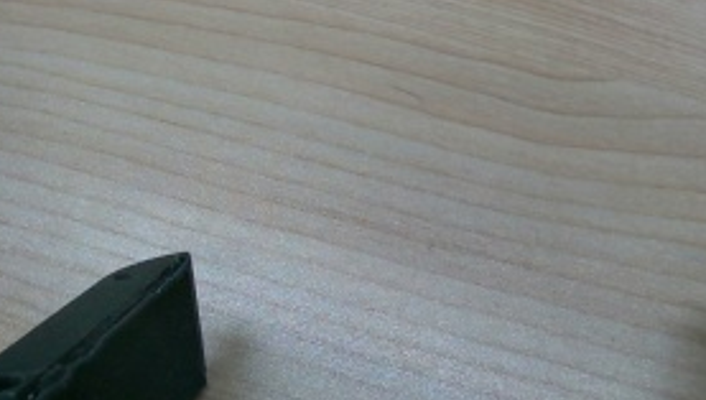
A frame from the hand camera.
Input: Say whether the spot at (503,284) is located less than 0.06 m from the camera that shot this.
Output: No.
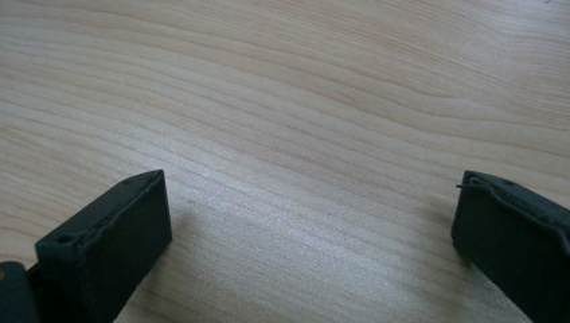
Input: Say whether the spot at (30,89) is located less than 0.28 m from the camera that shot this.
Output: Yes.
